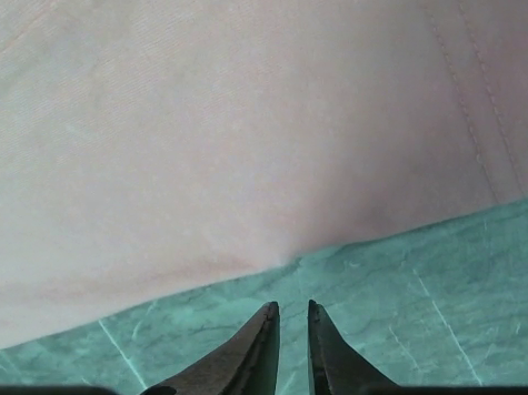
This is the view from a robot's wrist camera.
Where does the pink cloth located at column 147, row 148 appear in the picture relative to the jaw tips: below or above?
In the picture, the pink cloth located at column 147, row 148 is above the jaw tips.
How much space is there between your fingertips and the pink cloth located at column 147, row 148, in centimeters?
7.3 centimeters away.
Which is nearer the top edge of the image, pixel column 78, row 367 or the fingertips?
The fingertips are nearer the top of the image than pixel column 78, row 367.
